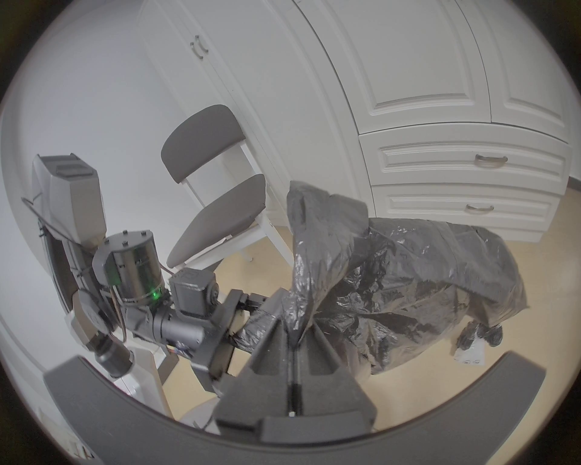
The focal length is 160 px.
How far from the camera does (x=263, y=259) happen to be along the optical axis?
0.93m

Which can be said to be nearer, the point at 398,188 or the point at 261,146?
the point at 398,188

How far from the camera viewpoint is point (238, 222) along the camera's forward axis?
369mm

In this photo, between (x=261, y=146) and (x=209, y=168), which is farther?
(x=209, y=168)

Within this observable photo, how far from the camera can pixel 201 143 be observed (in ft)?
1.78

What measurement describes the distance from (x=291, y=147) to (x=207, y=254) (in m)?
0.49

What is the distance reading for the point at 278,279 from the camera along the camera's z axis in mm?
762

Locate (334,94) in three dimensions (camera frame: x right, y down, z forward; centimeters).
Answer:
(12.7, -39.9, 34.8)

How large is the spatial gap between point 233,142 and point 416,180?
69.2 centimetres

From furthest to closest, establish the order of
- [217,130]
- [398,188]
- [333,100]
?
[217,130] > [398,188] > [333,100]

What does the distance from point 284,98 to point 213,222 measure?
46.4cm

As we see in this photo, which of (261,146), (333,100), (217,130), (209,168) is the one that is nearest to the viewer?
(333,100)

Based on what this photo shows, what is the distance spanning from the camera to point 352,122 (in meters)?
0.39

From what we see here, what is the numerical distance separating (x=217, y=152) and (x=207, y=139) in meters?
0.07

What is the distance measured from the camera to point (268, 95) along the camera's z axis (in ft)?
1.42

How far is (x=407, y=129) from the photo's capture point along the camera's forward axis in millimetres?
313

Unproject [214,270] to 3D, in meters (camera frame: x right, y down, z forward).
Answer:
(-0.570, 0.276, 1.098)

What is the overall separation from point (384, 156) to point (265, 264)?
76.2 centimetres

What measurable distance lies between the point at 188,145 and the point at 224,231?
47.8cm

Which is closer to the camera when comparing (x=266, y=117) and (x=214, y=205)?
(x=266, y=117)

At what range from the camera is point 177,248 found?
443 millimetres

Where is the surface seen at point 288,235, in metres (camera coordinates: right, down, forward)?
(-0.010, 0.011, 0.980)

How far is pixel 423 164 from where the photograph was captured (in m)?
0.36
